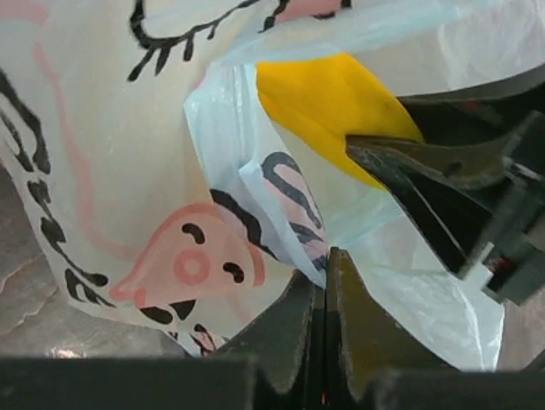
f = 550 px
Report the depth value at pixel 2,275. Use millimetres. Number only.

306

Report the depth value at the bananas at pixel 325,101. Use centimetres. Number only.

24

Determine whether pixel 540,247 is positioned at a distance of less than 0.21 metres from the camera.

yes

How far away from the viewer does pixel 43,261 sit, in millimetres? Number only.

320

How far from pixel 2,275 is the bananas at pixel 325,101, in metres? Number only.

0.20

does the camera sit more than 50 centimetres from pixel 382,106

no

